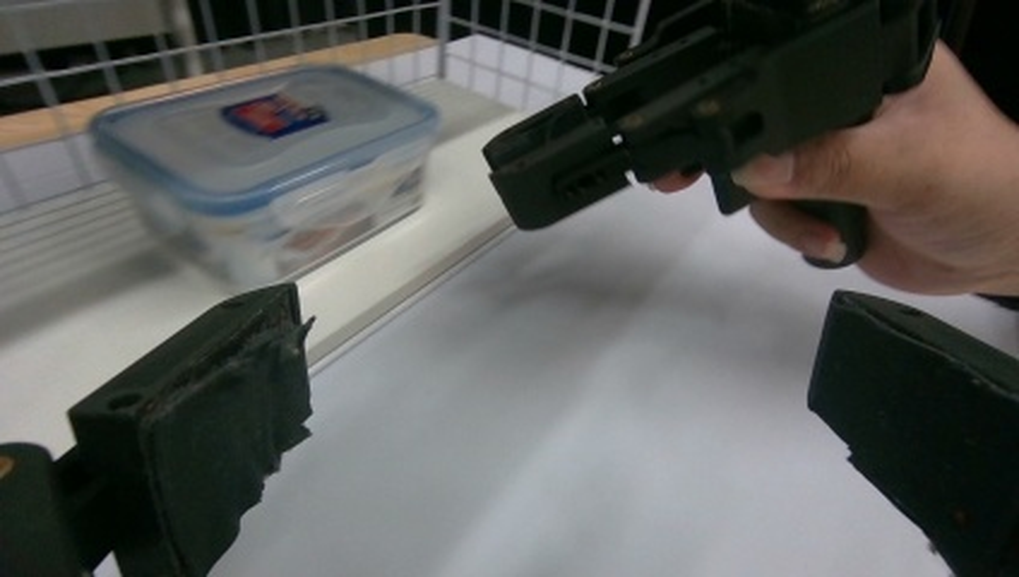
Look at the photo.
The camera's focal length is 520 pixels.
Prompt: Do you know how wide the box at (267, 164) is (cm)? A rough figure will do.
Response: 12

